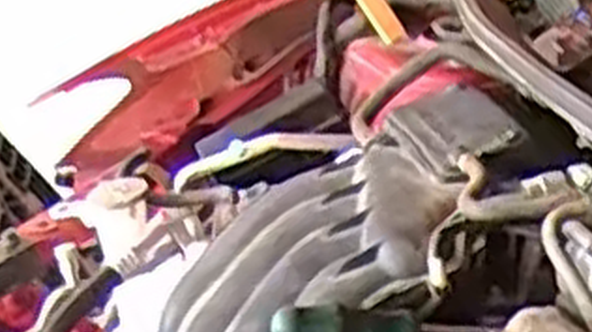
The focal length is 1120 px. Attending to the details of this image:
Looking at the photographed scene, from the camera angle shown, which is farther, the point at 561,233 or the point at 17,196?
the point at 17,196

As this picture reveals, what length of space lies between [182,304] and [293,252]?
0.107 meters

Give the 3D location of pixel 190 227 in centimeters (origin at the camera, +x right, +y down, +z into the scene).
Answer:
(-10.4, 6.1, 111.1)

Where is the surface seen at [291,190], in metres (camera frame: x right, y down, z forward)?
(-0.004, 0.020, 0.933)

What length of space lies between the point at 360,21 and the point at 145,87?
258 mm

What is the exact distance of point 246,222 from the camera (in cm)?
92.6

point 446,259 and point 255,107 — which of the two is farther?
point 255,107

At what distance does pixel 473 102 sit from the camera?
36.92 inches

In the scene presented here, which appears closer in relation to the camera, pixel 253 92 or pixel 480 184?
pixel 480 184

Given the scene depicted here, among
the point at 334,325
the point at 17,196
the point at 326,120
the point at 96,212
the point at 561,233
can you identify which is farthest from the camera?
the point at 17,196

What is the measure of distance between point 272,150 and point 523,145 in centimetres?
33.8

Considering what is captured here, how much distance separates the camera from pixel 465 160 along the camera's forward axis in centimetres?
84.8

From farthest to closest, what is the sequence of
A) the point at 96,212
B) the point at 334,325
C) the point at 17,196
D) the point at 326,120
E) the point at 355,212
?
the point at 17,196, the point at 326,120, the point at 96,212, the point at 355,212, the point at 334,325

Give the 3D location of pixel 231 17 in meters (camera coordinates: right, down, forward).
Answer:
(-0.072, -0.166, 1.263)

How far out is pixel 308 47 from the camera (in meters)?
1.251

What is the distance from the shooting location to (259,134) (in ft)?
3.765

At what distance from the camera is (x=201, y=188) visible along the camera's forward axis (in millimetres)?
1130

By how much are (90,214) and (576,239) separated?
479mm

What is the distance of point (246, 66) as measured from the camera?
1.296 meters

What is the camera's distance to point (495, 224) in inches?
31.32

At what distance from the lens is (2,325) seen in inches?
41.03

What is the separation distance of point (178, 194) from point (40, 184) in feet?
4.018

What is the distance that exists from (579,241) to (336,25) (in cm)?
53.5
